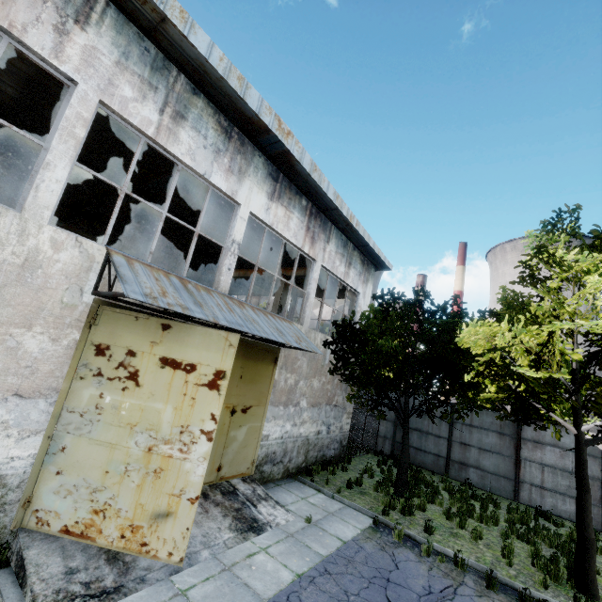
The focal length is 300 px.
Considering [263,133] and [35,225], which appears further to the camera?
[263,133]

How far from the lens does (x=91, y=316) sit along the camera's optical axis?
573 centimetres

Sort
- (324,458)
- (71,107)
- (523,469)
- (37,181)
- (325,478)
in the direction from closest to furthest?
1. (37,181)
2. (71,107)
3. (325,478)
4. (324,458)
5. (523,469)

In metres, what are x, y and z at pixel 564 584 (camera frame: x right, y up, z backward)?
(6.68, -7.18, -7.62)

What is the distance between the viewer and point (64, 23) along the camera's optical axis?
5254 mm

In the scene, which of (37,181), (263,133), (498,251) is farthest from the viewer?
(498,251)

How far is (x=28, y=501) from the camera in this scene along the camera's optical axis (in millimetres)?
5062

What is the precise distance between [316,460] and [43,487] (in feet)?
30.7

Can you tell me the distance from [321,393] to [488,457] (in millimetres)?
9463

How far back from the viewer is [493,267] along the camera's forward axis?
7944 centimetres

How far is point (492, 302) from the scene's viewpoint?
76.9 metres

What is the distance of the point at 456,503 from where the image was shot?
11.6 m

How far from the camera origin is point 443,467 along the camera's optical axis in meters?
15.7

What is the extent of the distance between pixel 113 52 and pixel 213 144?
2.49 m

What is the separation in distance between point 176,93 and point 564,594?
14.9 meters

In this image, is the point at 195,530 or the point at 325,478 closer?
the point at 195,530

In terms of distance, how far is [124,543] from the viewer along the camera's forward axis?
4957mm

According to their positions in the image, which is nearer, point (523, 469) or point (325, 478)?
point (325, 478)

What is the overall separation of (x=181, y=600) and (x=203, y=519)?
6.68ft

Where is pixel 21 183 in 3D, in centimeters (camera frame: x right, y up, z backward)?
(-1450, 607, -1559)

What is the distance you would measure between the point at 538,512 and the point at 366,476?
23.4ft

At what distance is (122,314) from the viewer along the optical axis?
5.78 metres

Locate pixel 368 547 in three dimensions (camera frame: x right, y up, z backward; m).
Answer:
(1.65, -6.07, -7.40)
